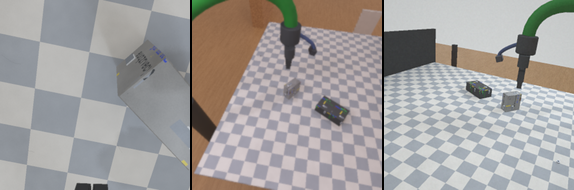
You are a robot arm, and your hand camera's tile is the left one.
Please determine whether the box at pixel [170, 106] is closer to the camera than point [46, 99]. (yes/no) Yes
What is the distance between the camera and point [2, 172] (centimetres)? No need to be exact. Approx. 27 centimetres
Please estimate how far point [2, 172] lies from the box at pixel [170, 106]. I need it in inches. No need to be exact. Approx. 8 inches
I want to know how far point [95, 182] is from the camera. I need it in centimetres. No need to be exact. Approx. 26 centimetres
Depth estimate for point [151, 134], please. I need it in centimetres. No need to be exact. Approx. 24 centimetres
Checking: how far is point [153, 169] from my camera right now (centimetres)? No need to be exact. Approx. 25 centimetres
